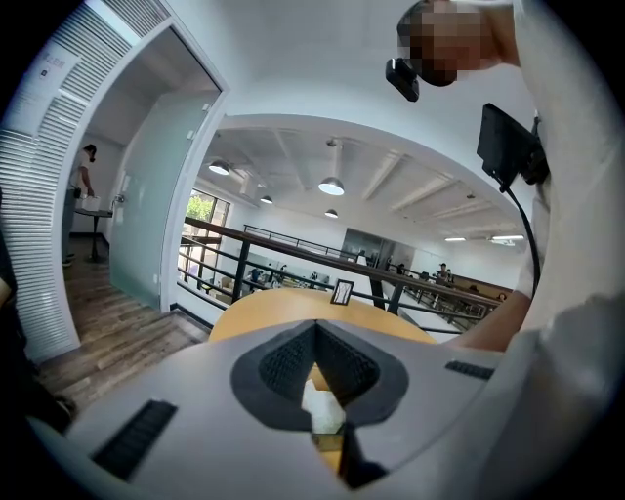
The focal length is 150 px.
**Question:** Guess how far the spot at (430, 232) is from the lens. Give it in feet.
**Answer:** approximately 15.5 ft

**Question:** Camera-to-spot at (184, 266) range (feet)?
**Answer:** approximately 11.0 ft

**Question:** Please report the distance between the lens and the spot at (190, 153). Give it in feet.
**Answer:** approximately 2.5 ft

